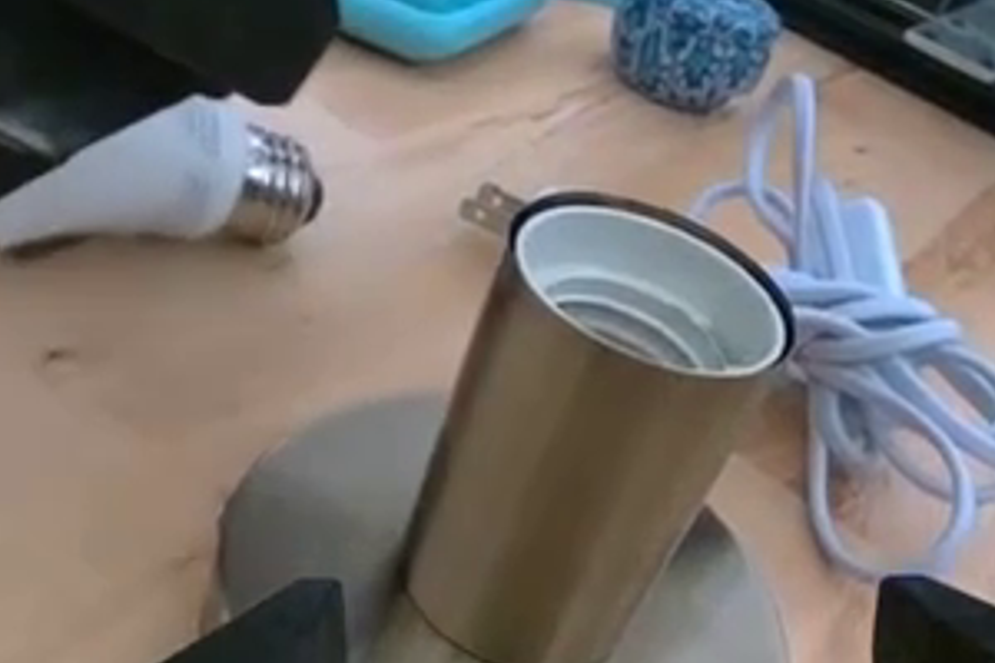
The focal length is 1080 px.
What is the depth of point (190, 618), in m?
0.172
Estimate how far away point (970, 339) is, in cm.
33.7
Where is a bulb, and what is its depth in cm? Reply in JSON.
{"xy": [190, 174], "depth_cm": 23.2}
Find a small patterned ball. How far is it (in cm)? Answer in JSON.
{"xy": [691, 21], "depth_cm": 38.9}
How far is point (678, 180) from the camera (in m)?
0.362
